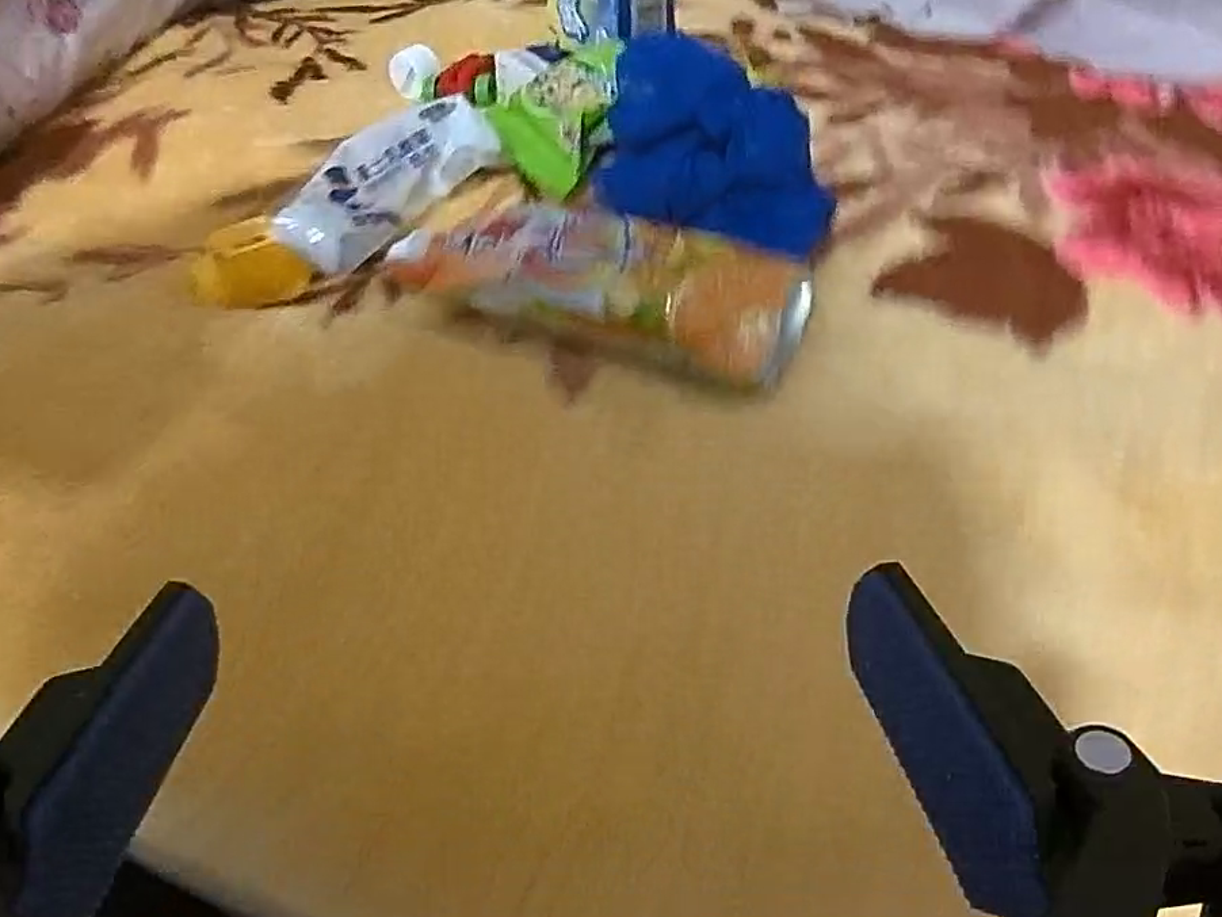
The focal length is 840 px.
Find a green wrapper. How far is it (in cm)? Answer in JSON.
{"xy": [561, 111], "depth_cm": 37.0}
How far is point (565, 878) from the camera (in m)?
0.141
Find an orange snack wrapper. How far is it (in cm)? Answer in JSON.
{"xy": [636, 281], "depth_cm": 26.7}
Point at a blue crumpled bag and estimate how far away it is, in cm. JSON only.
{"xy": [717, 159], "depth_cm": 29.8}
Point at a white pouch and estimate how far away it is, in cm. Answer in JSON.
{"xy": [392, 186], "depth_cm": 35.9}
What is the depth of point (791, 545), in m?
0.196
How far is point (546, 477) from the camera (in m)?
0.221
